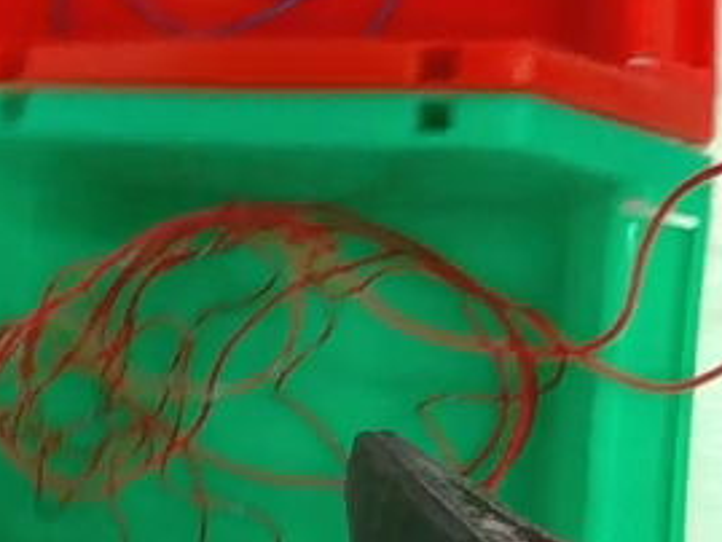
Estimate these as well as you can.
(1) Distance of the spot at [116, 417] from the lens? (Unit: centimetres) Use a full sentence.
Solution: In camera coordinates, the spot at [116, 417] has a depth of 29.3 cm.
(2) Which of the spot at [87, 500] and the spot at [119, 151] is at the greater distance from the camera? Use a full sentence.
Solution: Comparing the spot at [119, 151] and the spot at [87, 500], the more distant object is the spot at [87, 500].
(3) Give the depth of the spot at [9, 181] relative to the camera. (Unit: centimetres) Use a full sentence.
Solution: The camera's distance to the spot at [9, 181] comes out to 27.1 cm.
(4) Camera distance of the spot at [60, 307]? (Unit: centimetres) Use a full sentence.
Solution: In camera coordinates, the spot at [60, 307] has a depth of 28.2 cm.
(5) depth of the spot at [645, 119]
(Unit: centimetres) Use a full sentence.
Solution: The distance between the lens and the spot at [645, 119] is 25.4 cm.
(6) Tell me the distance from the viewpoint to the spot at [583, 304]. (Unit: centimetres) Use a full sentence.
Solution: The photo places the spot at [583, 304] at a depth of 26.8 cm.
